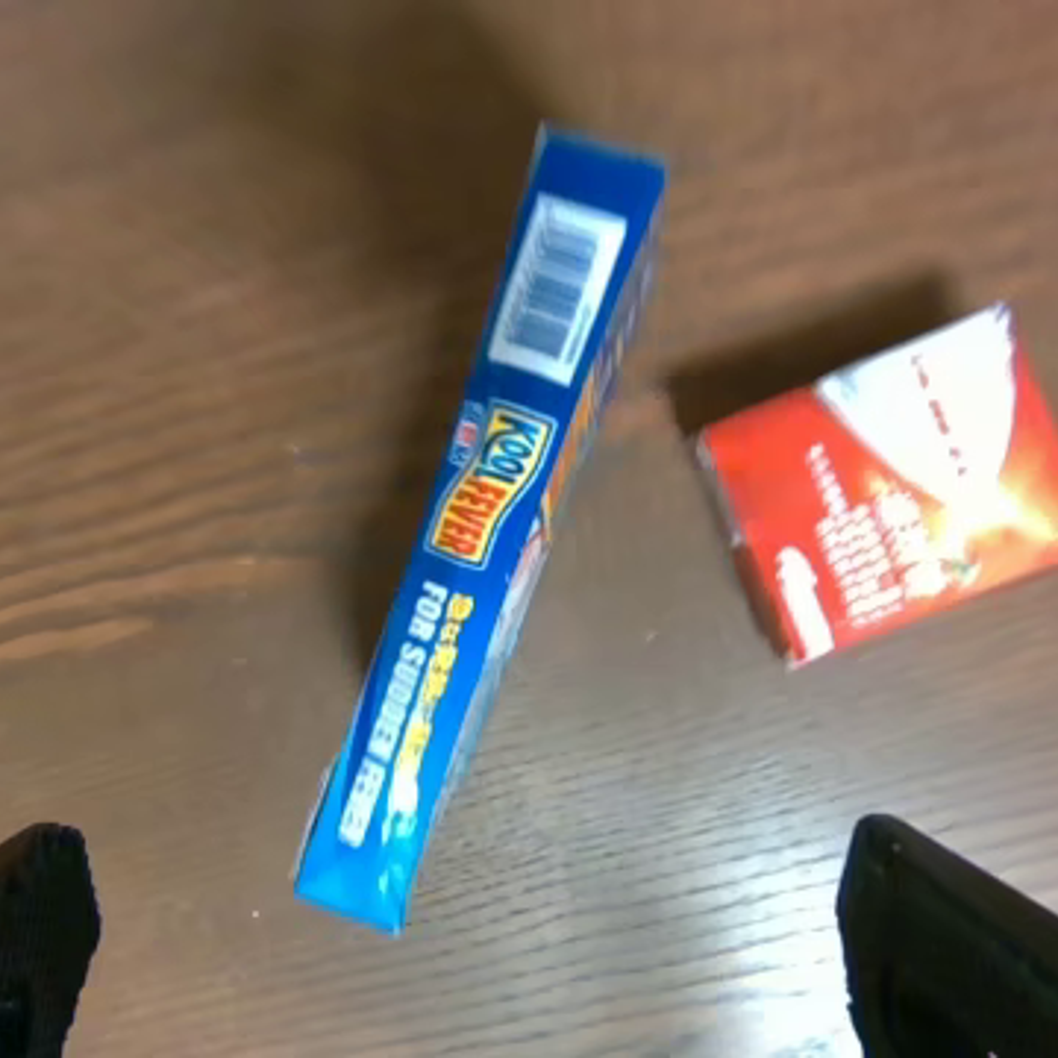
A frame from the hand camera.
In the real world, how wide is the small red box located at x=894, y=474?
Something like 89 mm.
What's the distance from my viewpoint to the small red box located at x=894, y=474?
It's about 252 mm away.
